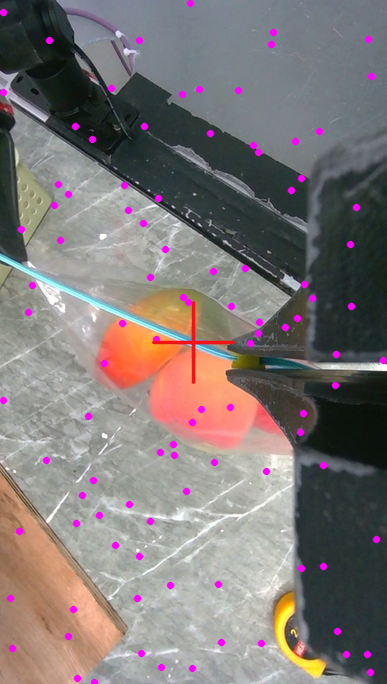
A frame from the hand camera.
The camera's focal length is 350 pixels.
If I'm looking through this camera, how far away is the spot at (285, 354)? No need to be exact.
88 mm

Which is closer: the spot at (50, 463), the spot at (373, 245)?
the spot at (373, 245)

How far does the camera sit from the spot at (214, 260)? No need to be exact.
408 mm

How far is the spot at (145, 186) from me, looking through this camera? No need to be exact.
437 mm

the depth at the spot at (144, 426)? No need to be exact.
393 mm

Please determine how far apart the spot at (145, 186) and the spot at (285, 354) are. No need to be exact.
411 mm

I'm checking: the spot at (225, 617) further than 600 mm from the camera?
no

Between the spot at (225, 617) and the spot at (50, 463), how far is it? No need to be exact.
249 mm

